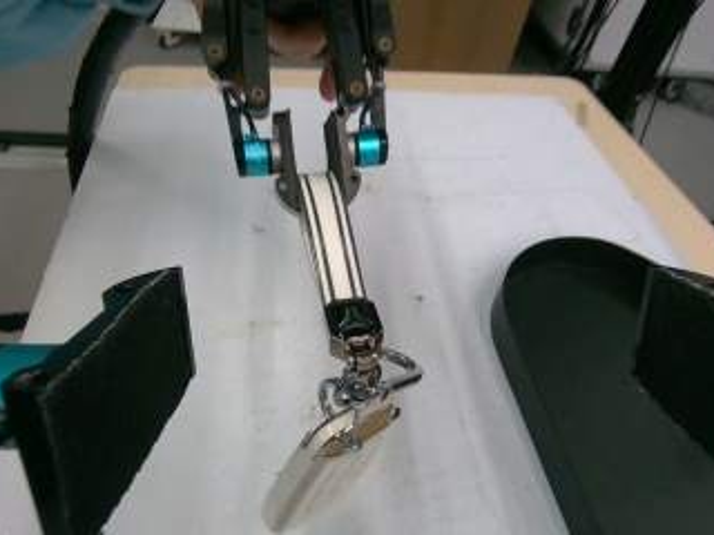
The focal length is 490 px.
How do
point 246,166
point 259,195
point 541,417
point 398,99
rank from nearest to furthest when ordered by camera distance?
1. point 246,166
2. point 541,417
3. point 259,195
4. point 398,99

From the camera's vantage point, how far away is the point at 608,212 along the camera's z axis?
44.9 cm

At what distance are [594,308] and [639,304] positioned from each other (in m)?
0.039

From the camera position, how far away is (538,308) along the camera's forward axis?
356mm

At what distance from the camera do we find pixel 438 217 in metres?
0.420

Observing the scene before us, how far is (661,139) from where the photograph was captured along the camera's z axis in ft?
6.735

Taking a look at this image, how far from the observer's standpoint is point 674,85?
2.310m

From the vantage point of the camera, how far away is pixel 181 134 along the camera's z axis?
1.527 feet

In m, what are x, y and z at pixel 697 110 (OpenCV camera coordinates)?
(1.617, -0.748, 2.280)

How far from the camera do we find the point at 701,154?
199.9cm

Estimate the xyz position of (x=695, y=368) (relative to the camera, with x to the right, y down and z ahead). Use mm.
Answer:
(54, 16, 76)

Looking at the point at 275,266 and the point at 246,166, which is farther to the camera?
the point at 275,266

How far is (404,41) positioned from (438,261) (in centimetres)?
180.9

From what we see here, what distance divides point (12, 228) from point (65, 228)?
115.4 centimetres

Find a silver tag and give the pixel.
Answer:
(326,469)

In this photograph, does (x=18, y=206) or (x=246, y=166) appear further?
(x=18, y=206)

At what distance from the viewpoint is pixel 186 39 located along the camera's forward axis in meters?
2.050

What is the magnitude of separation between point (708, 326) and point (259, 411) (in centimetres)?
24.8
